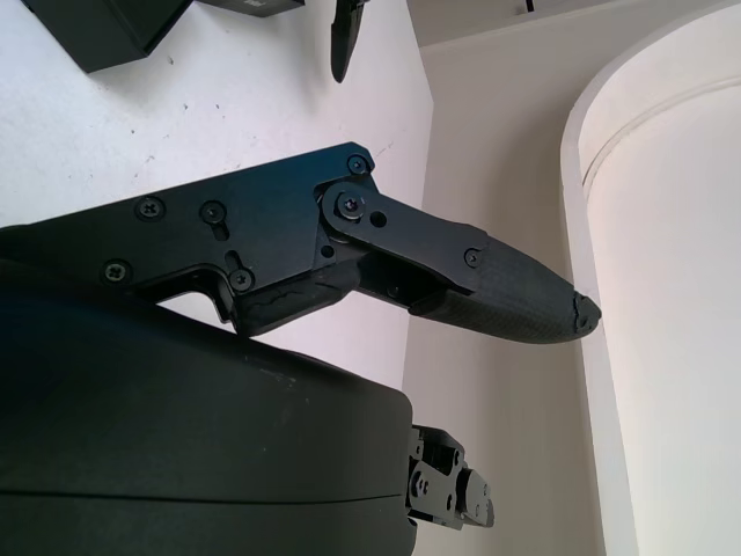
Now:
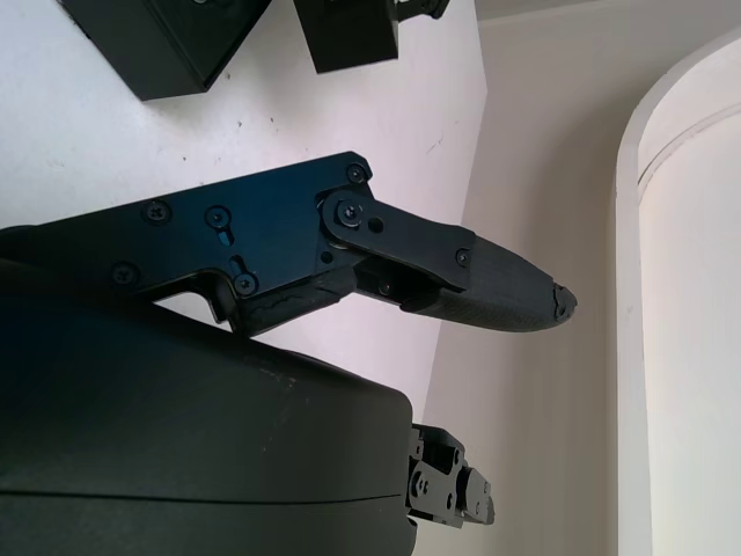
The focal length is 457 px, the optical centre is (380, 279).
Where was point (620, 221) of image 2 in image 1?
[567, 211]
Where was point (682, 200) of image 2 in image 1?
[624, 191]
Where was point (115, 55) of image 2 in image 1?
[56, 24]
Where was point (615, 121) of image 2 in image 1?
[556, 123]
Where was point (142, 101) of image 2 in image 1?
[86, 73]
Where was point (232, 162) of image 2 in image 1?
[180, 141]
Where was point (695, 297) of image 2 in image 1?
[644, 278]
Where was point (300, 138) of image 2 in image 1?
[248, 126]
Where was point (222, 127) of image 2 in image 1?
[169, 108]
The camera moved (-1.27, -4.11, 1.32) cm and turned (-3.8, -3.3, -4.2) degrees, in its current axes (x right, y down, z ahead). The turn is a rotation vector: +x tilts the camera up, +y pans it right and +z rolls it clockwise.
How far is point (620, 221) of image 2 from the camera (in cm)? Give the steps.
In image 1: (567, 211)
Lens distortion: small
Corrected for the turn = (567, 211) rotated by (3.8, 3.3, 4.2) degrees = (607, 193)
Shift in y = 193 - 221 = -28 px
Pixels from centre = 193 - 279 = -86 px
Depth = (focal length * move down - pixels from centre * move ahead) / shift = (457 * (-4.11) - (-86) * 1.32) / (-28) = (-1878.27 - (-113.52)) / (-28) = -1764.75 / (-28) = 63.0 cm
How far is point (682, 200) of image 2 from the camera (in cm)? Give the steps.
In image 1: (624, 191)
Lens distortion: small
Corrected for the turn = (624, 191) rotated by (3.8, 3.3, 4.2) degrees = (670, 176)
Shift in y = 176 - 200 = -24 px
Pixels from centre = 176 - 279 = -103 px
Depth = (focal length * move down - pixels from centre * move ahead) / shift = (457 * (-4.11) - (-103) * 1.32) / (-24) = (-1878.27 - (-135.96)) / (-24) = -1742.31 / (-24) = 72.6 cm
